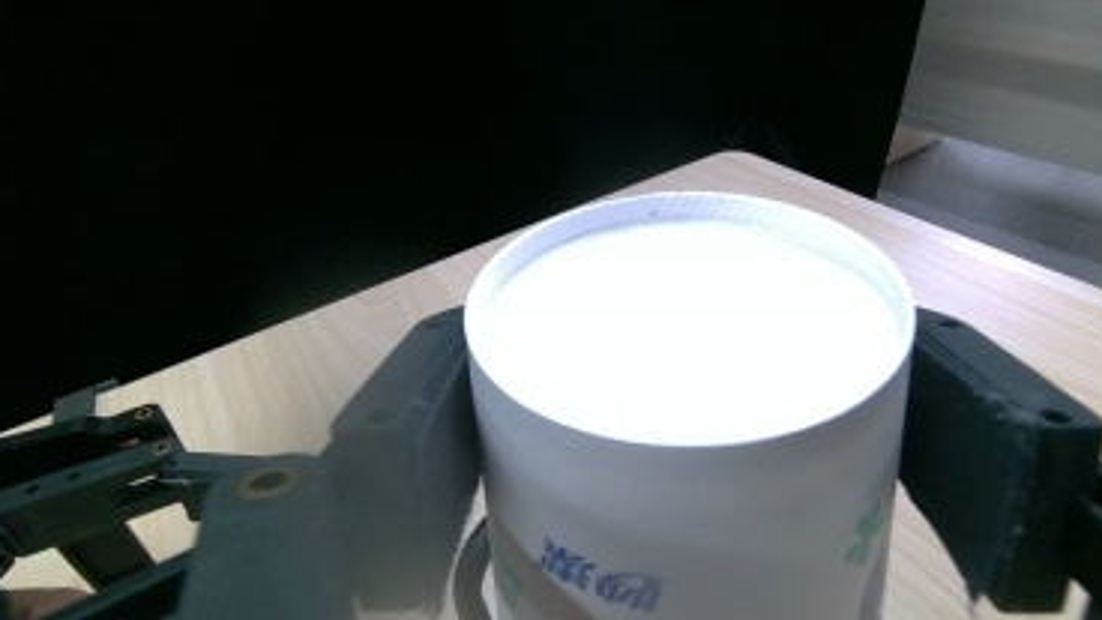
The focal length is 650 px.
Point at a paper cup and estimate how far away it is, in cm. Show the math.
Pixel: (690, 318)
Endpoints: (480, 429), (899, 429)
Size in the image = 899 - 480 = 419 px
True size ~ 4.8 cm
Distance = focal length * true size / size in the image = 650 * 4.8 / 419 = 7.4 cm
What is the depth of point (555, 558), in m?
0.073
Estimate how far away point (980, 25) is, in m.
1.377
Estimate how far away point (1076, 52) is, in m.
1.262
